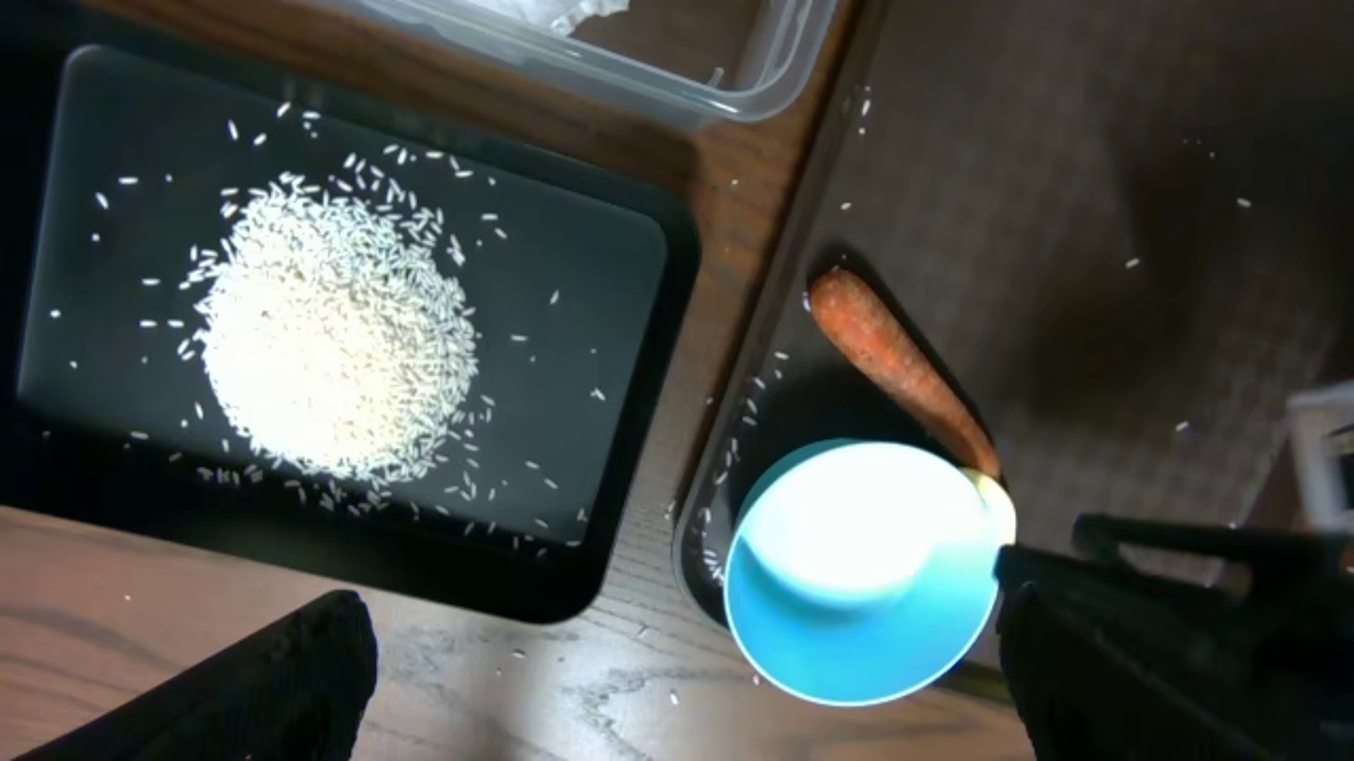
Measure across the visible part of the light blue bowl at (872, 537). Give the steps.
Real size ≈ 12.0 cm
Edges: (829, 703), (895, 445)
Size in pixels = sqrt((895 - 829)^2 + (703 - 445)^2) = 266 px
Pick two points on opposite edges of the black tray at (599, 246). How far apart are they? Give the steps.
Real size ≈ 19.6 cm
Edges: (223, 549), (361, 99)
Size in pixels = sqrt((361 - 223)^2 + (549 - 99)^2) = 471 px
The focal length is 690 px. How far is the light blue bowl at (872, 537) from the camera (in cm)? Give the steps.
Depth = focal length * real size / size in pixels = 690 * 12.0 / 266 = 31.1 cm
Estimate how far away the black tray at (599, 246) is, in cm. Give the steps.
Depth = focal length * real size / size in pixels = 690 * 19.6 / 471 = 28.7 cm
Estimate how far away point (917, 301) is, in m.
0.315
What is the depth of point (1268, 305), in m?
0.331
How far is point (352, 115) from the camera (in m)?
0.279
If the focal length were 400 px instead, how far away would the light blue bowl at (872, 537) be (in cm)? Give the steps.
Depth = focal length * real size / size in pixels = 400 * 12.0 / 266 = 18.0 cm
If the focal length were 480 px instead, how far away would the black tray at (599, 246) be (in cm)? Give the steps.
Depth = focal length * real size / size in pixels = 480 * 19.6 / 471 = 20.0 cm
